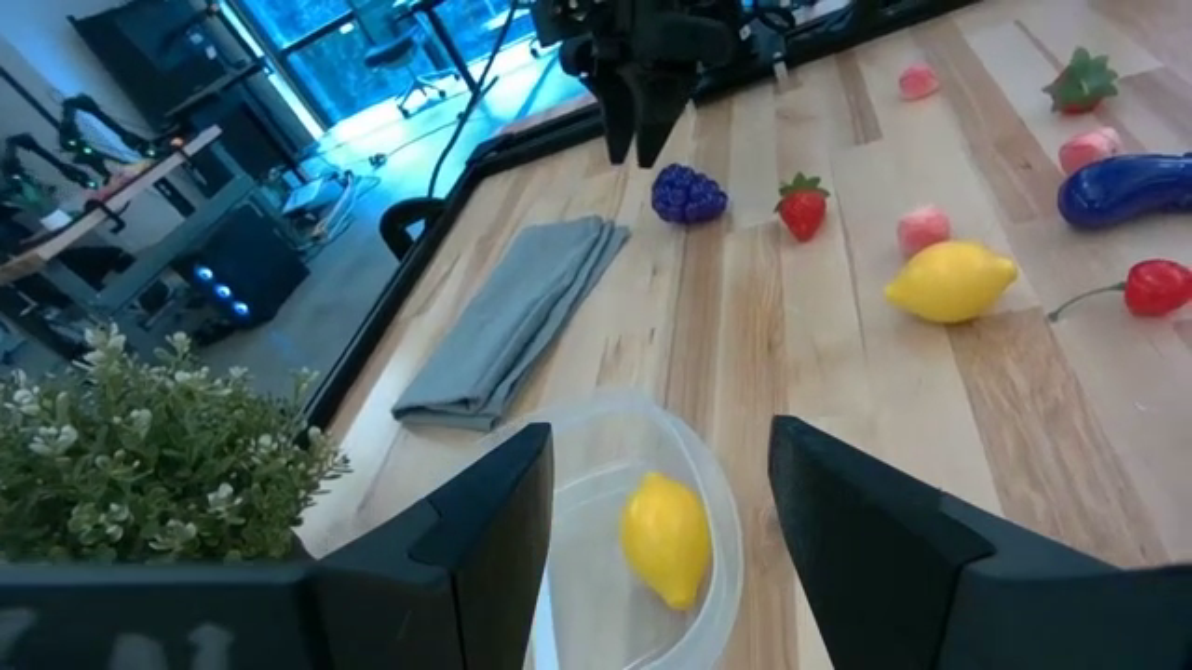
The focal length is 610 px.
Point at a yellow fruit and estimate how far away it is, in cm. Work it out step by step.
Position in the image: (663, 518)
Endpoints: (648, 584), (684, 489)
Apparent span = sqrt((684 - 648)^2 + (584 - 489)^2) = 102 px
Physical span: about 4.5 cm
Depth = focal length * physical span / apparent span = 610 * 4.5 / 102 = 26.9 cm
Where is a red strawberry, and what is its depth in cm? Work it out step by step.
Position in the image: (801, 207)
Endpoints: (789, 184), (821, 226)
Apparent span = sqrt((821 - 789)^2 + (226 - 184)^2) = 53 px
Physical span: about 3.9 cm
Depth = focal length * physical span / apparent span = 610 * 3.9 / 53 = 44.9 cm
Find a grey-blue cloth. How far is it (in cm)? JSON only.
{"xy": [470, 380], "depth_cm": 44.8}
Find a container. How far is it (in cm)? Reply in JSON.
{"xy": [606, 624], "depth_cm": 29.2}
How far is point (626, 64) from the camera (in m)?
0.472
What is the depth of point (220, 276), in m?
3.091
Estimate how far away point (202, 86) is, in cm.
373.6
